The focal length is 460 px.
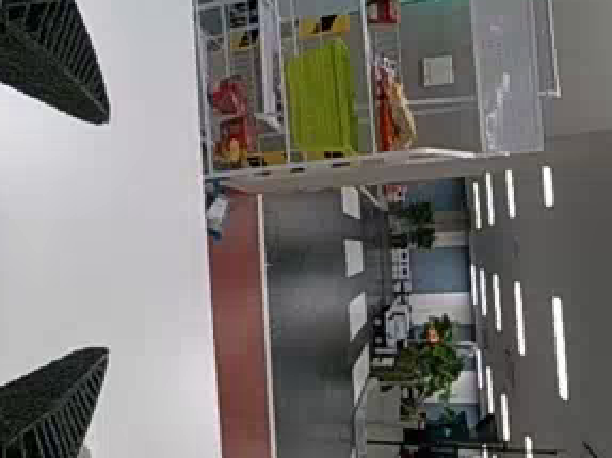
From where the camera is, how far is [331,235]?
5.723 meters

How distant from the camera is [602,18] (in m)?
1.932

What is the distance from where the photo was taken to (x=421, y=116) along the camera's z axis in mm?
2155

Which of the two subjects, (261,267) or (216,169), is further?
(261,267)

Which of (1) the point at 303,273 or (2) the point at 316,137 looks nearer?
(2) the point at 316,137

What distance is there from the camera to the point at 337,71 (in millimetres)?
1505

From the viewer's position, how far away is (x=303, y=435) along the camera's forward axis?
3844mm

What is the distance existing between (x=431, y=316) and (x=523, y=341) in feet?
4.961

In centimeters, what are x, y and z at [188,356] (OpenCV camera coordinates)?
(-11.7, 12.7, 45.3)

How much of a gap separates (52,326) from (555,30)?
2.264 meters

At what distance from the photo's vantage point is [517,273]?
7797 mm

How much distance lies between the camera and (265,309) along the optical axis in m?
3.148

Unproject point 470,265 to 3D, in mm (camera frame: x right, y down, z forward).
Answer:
(2904, 646, 8281)

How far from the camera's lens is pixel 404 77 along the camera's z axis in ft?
6.998

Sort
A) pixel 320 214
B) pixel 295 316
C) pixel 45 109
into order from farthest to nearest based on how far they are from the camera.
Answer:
pixel 320 214 → pixel 295 316 → pixel 45 109

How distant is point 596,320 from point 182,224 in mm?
5417

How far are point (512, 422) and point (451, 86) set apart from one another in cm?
727.6

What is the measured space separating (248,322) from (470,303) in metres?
6.366

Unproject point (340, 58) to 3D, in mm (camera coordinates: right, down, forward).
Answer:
(110, -557, 1518)

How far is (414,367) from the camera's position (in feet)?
26.534

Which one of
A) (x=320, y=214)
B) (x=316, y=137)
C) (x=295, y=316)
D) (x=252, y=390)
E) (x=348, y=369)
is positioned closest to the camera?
(x=316, y=137)

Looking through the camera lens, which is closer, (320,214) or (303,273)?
(303,273)

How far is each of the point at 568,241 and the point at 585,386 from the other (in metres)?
1.634
